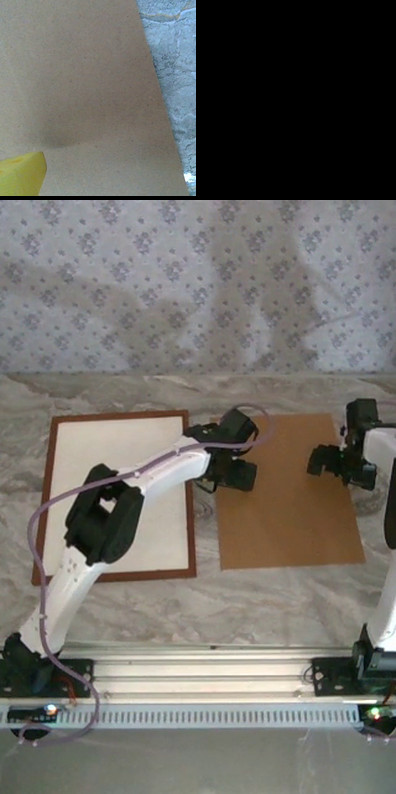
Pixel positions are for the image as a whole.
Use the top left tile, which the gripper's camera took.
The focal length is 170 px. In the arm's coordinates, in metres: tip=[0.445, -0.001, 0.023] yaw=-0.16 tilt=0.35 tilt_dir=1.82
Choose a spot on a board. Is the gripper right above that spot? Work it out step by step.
Board: pixel (71, 77)
Going straight down, the gripper lands at: (125, 154)
Gap right in the picture ≈ -0.031 m
Gap up in the picture ≈ 0.046 m
Picture right, in the arm's axes = (cos(yaw), sin(yaw)) = (cos(-0.16), sin(-0.16)) = (0.987, -0.159)
Picture up, in the arm's axes = (-sin(yaw), cos(yaw)) = (0.159, 0.987)
Move = gap right · picture right + gap up · picture up = -0.031 · (0.987, -0.159) + 0.046 · (0.159, 0.987) = (-0.023, 0.050) m
Target = tip + move = (0.445, -0.001) + (-0.023, 0.050) = (0.422, 0.049) m
Length of the move = √((-0.023)² + 0.050²) = 0.055 m
Lined up (within 0.02 m)? 0.055 ≥ 0.02, so no
